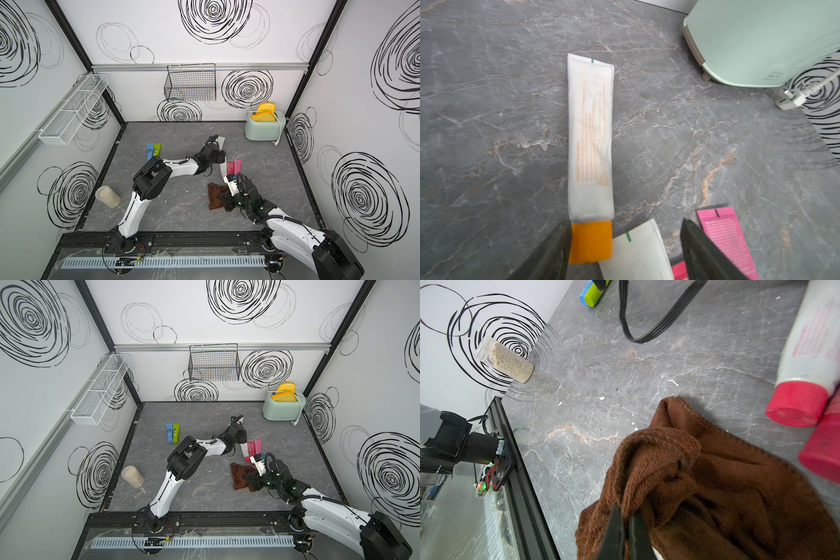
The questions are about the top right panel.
Lengthwise, the toothpaste tube at pixel [590, 136] comes in at around 16.1 cm.
The toothpaste tube at pixel [590, 136] is approximately 3.2 cm in width.
Looking through the camera, the toothpaste tube at pixel [590, 136] is about 13.0 cm away.
